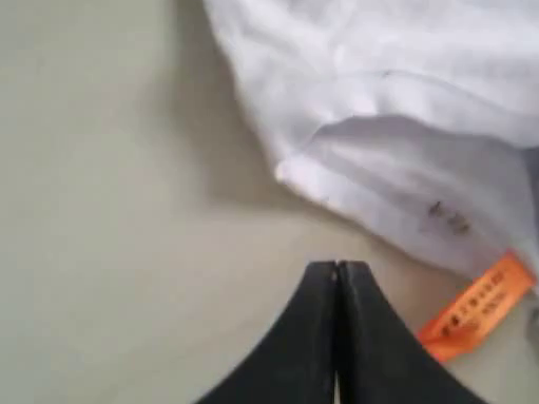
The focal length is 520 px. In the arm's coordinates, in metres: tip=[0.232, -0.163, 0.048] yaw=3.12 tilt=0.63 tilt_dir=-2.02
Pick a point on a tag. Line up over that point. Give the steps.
Tag: at (477, 309)
Going straight down, the gripper lands at: (283, 289)
Gap right in the picture ≈ 0.055 m
Gap up in the picture ≈ -0.006 m
Picture right, in the arm's axes = (cos(yaw), sin(yaw)) = (cos(3.12), sin(3.12)) = (-1.000, 0.022)
Picture up, in the arm's axes = (-sin(yaw), cos(yaw)) = (-0.022, -1.000)
Move = gap right × picture right + gap up × picture up = 0.055 × (-1.000, 0.022) + (-0.006) × (-0.022, -1.000) = (-0.055, 0.007) m
Target = tip + move = (0.232, -0.163) + (-0.055, 0.007) = (0.177, -0.156) m
Length of the move = √((-0.055)² + 0.007²) = 0.055 m
Already lined up (within 0.02 m)? 0.055 ≥ 0.02, so no
